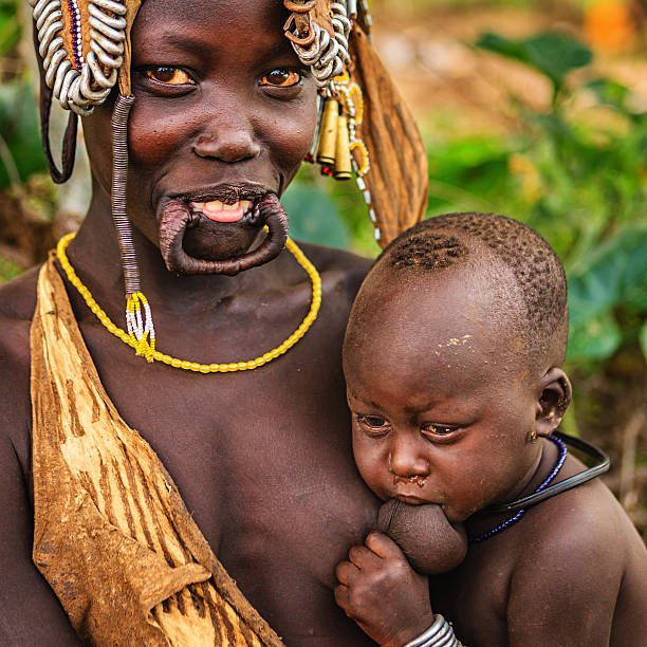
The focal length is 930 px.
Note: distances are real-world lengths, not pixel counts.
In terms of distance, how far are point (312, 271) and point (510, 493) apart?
624 mm

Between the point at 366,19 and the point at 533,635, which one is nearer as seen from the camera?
the point at 533,635

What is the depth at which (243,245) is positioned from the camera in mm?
1586

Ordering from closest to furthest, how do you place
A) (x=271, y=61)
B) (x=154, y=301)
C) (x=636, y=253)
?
(x=271, y=61)
(x=154, y=301)
(x=636, y=253)

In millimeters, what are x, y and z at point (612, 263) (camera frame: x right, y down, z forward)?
(1012, -209, 3236)

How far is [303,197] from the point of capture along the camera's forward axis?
11.2 ft

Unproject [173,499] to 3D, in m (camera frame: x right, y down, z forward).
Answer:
(-0.25, 0.29, 1.54)

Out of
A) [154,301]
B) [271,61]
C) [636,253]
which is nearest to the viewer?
[271,61]

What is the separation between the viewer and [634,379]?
3771 mm

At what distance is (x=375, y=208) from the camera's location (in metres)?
2.16

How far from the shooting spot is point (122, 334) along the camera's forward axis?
172 cm

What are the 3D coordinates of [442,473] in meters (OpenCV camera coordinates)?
(0.21, 0.26, 1.64)

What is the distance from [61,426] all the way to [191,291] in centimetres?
40

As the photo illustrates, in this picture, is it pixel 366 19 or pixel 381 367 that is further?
pixel 366 19

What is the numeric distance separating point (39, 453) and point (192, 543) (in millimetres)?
295

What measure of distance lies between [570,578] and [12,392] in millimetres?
1039

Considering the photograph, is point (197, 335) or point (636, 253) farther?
point (636, 253)

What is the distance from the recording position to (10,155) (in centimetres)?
292

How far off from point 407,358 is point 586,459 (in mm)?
2025

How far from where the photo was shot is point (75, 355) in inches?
63.2

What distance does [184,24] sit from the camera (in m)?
1.44

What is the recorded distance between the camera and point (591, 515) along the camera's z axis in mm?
1708

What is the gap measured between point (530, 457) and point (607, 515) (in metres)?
0.18
